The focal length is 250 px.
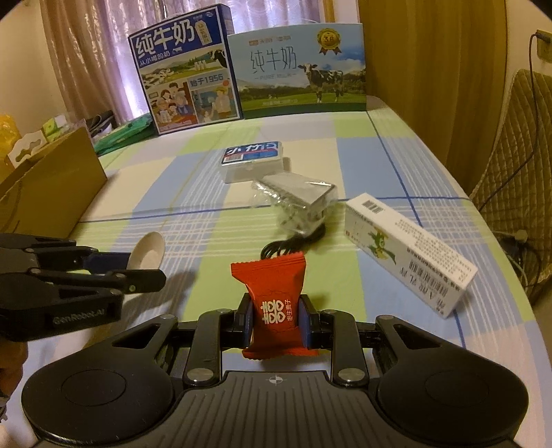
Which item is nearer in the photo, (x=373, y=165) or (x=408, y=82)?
(x=373, y=165)

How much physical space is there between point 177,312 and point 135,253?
0.064 metres

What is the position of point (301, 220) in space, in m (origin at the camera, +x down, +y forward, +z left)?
(-0.016, 0.223, -0.023)

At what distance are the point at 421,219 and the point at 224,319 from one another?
234mm

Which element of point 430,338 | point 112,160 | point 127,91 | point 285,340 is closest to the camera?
point 430,338

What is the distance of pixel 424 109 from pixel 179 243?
719 millimetres

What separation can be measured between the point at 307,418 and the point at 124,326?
0.216 m

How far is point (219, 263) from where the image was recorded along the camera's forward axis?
24.2 cm

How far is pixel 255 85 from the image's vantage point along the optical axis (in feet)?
1.560

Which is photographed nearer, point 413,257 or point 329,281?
point 413,257

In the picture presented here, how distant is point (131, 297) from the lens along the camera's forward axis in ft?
0.731

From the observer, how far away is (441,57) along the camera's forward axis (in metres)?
0.458

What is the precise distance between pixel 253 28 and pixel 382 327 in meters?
1.514

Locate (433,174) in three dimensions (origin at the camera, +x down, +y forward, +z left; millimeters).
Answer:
(-86, 297, -215)

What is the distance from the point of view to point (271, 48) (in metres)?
0.413

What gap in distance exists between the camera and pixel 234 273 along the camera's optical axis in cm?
14.1

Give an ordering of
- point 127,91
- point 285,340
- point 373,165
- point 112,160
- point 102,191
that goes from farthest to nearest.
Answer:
point 127,91
point 112,160
point 102,191
point 373,165
point 285,340

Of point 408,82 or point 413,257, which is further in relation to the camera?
point 408,82

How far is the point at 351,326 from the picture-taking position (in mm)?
84

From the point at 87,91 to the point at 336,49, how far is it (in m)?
1.850

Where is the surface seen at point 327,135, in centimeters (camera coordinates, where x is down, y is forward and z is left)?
(-17.6, 41.4, -9.0)

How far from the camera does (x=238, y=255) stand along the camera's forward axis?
24.7 cm

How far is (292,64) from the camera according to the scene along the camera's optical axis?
435 millimetres
